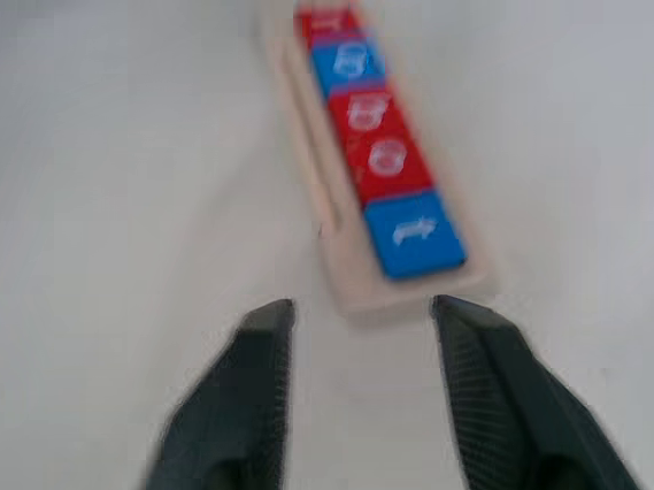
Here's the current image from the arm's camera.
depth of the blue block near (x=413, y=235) Its depth is about 0.159 m.
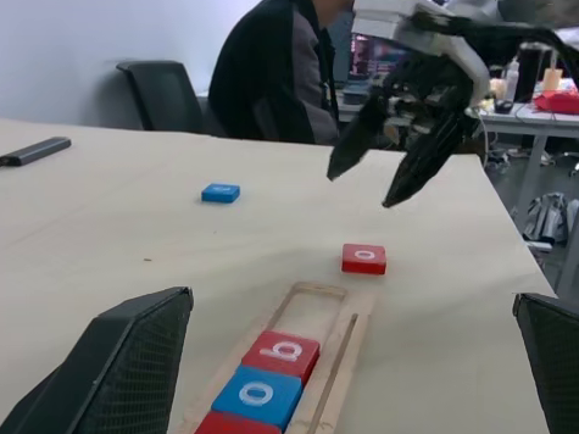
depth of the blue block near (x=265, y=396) Its depth is about 0.230 m.
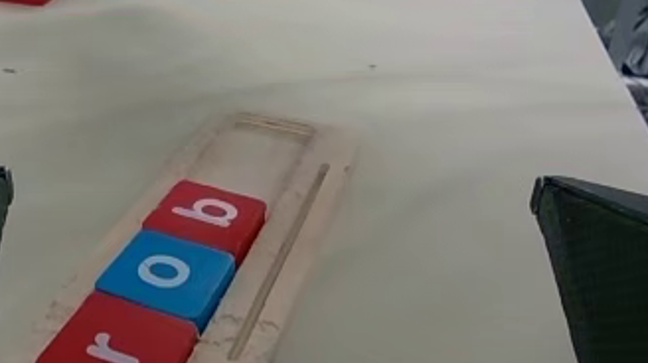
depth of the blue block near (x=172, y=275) Its depth is about 0.243 m.
